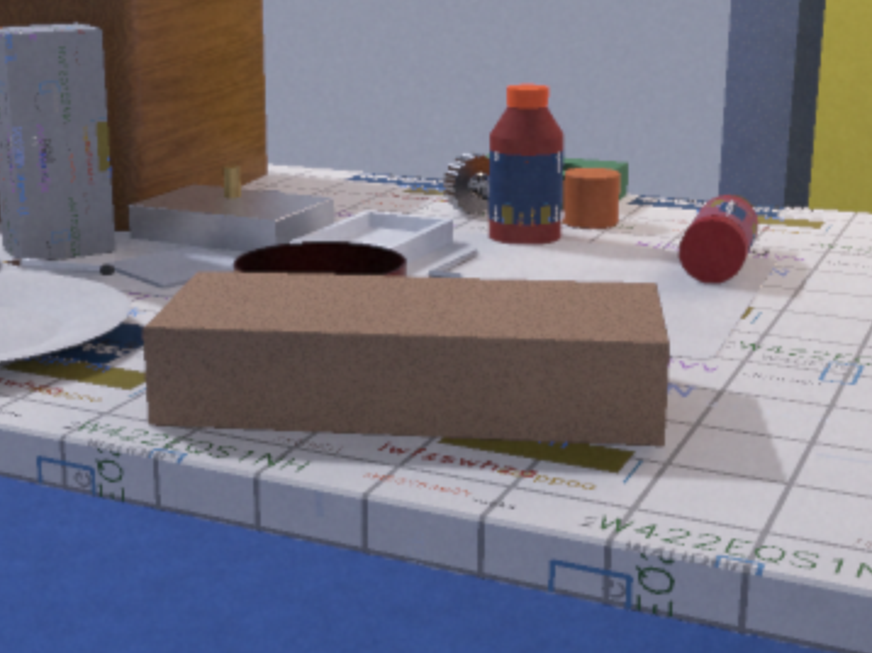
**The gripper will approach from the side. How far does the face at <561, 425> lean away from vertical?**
0 degrees.

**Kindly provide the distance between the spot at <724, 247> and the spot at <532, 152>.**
165 mm.

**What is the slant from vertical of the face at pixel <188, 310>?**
90 degrees.

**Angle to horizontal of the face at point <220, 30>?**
90 degrees.

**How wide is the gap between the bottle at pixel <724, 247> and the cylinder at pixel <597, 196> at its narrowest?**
83 mm.

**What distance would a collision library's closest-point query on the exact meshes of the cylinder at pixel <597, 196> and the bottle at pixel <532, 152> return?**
25 mm.

